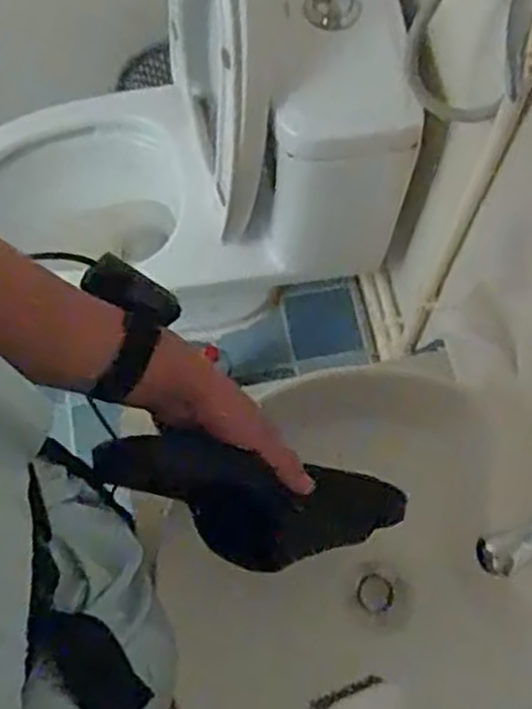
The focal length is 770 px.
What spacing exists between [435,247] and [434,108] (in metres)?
0.262

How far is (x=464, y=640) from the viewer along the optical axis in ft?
2.309

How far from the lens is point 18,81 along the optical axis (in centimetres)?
151.3

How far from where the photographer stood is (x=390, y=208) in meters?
1.052

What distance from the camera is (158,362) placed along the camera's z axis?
1.806 ft

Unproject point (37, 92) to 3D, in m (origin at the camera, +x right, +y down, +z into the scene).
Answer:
(-0.446, -0.511, 1.519)

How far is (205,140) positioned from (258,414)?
0.787m

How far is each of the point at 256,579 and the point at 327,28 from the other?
0.662 m

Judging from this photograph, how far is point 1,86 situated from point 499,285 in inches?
44.01

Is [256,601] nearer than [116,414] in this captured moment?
No

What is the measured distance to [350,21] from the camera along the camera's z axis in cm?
94.1

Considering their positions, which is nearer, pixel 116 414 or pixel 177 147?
pixel 116 414

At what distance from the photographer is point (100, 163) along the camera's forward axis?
1.322 metres

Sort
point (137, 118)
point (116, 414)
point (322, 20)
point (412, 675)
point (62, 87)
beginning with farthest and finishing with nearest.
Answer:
point (62, 87) → point (137, 118) → point (322, 20) → point (412, 675) → point (116, 414)

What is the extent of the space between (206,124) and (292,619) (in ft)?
2.639

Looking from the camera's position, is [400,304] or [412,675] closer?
[412,675]

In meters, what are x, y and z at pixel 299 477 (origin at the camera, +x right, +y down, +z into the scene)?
(0.026, 0.094, 0.582)

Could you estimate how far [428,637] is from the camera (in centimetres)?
71.2

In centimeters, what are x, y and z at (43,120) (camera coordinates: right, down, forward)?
(-37.3, -39.1, 130.3)

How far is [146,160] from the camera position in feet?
4.266

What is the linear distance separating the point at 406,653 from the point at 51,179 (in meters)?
1.003

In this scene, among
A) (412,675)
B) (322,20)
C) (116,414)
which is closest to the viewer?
(116,414)

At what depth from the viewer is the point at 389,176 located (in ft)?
3.291
